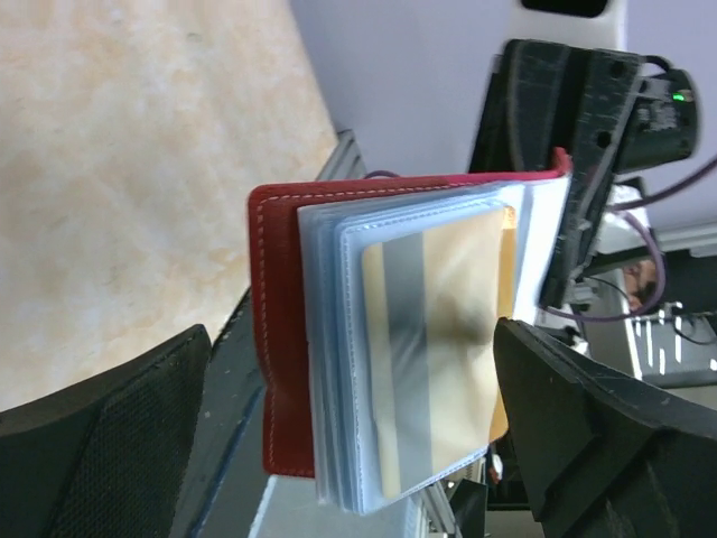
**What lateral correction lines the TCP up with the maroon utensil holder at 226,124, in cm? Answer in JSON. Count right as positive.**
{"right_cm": null}

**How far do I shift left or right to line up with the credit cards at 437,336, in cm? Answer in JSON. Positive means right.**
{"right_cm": 2.2}

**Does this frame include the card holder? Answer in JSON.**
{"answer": true}

